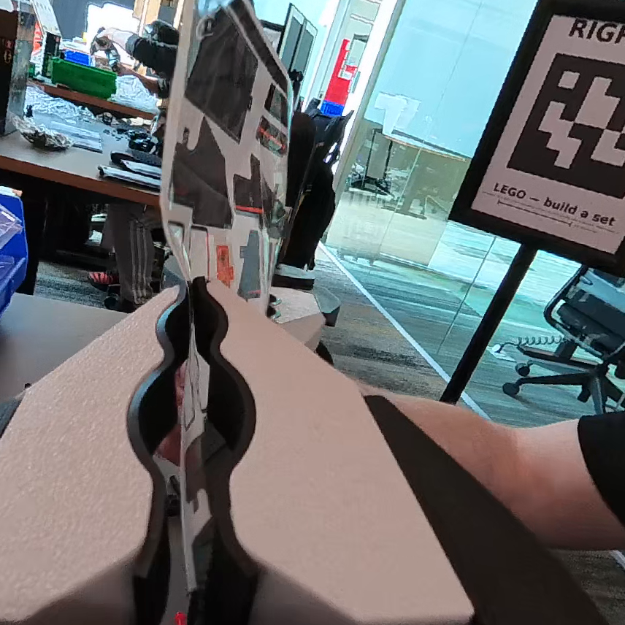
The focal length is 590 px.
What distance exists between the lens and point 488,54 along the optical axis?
3.239m

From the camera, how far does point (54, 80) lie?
247.2 centimetres

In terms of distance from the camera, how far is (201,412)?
15.0 cm

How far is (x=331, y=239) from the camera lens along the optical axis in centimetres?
463.8

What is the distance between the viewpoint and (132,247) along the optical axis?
1.979 metres

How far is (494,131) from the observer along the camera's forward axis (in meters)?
0.933

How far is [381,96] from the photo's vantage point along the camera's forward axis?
165.74 inches

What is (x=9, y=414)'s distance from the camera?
0.273ft

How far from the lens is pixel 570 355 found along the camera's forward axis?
143.75 inches

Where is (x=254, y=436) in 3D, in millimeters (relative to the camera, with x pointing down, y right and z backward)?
(19, -10, -87)
